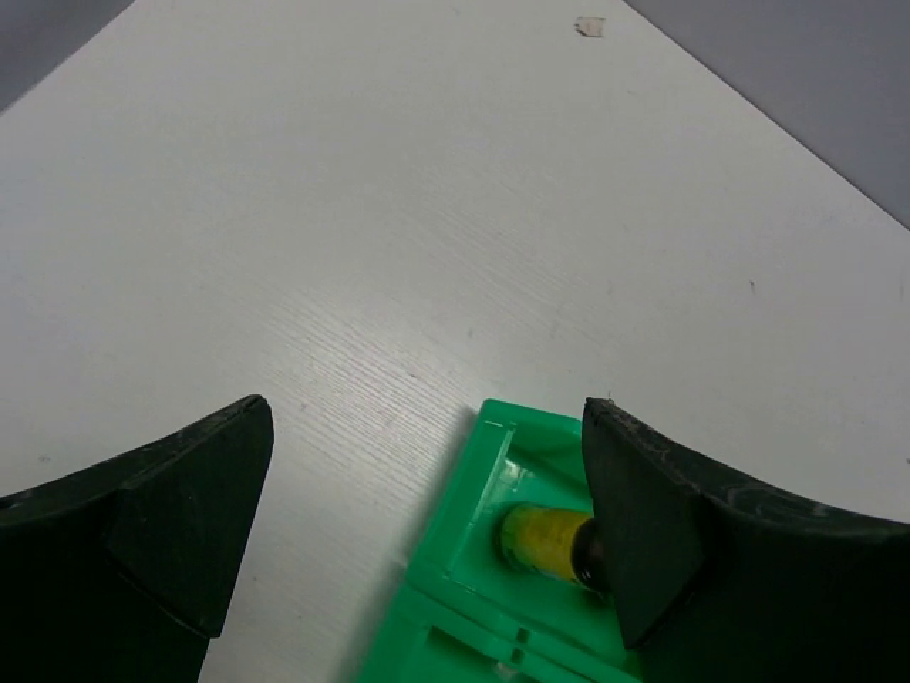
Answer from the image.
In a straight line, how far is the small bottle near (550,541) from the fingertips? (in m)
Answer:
About 0.180 metres.
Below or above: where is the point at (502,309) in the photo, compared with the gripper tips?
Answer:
Above.
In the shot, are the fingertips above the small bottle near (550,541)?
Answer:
Yes.
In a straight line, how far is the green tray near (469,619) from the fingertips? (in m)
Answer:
About 0.186 metres.
